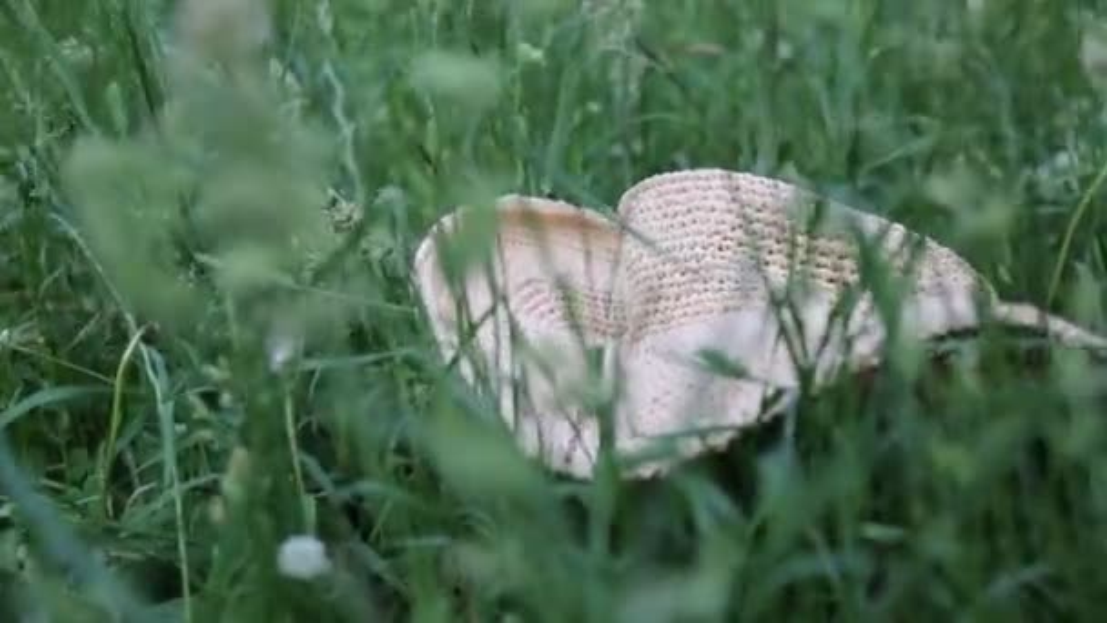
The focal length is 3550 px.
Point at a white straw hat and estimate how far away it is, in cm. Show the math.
Position in the image: (683, 312)
Edges: (437, 328), (1104, 339)
Size in pixels = sqrt((1104 - 437)^2 + (339 - 328)^2) = 667 px
Physical size: about 35.0 cm
Depth = focal length * physical size / size in pixels = 3550 * 35.0 / 667 = 186.3 cm
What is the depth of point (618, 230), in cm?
206.7
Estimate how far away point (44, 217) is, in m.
2.249
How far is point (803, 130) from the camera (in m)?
2.379
